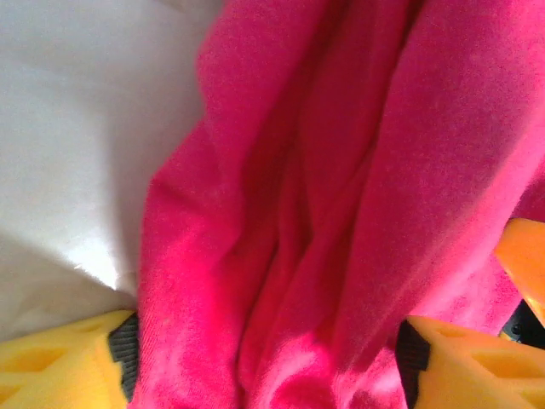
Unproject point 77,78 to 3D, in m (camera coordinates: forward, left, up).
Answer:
(0.065, 0.037, 0.025)

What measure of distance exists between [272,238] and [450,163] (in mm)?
50

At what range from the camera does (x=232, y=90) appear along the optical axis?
7.9cm

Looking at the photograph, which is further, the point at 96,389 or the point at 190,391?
the point at 190,391

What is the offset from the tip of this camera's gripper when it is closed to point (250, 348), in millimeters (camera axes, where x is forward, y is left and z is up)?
(5, 6, -8)

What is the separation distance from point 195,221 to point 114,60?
0.040 meters

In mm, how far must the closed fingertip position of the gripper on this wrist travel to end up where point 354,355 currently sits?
27

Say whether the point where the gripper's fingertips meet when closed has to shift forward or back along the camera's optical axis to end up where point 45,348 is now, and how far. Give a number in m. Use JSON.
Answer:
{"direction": "back", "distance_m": 0.022}

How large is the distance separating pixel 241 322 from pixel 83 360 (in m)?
0.044

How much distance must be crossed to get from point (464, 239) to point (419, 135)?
39mm

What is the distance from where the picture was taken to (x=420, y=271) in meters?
0.093

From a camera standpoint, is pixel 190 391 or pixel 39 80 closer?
pixel 39 80

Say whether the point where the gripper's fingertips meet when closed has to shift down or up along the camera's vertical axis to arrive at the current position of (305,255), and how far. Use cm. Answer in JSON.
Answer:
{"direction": "up", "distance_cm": 2.1}

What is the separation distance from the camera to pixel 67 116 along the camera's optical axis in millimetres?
67

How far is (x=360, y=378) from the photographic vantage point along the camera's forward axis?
0.353 feet

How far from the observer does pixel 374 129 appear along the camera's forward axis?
0.085 m

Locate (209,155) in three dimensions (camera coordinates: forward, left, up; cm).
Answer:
(8.3, 1.4, 1.3)

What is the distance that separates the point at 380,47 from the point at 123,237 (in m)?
0.079

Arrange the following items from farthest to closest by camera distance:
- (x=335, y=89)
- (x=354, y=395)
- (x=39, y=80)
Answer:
(x=354, y=395)
(x=335, y=89)
(x=39, y=80)

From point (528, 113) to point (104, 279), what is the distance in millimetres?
114

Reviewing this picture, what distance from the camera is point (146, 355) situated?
0.290ft

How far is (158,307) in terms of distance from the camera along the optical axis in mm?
87

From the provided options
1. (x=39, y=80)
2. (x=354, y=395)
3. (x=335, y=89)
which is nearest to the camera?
(x=39, y=80)

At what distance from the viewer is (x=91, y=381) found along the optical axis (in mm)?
70

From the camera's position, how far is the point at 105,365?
0.076 metres

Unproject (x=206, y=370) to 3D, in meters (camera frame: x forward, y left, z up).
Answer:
(0.101, 0.018, -0.049)

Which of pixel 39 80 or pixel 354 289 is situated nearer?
pixel 39 80
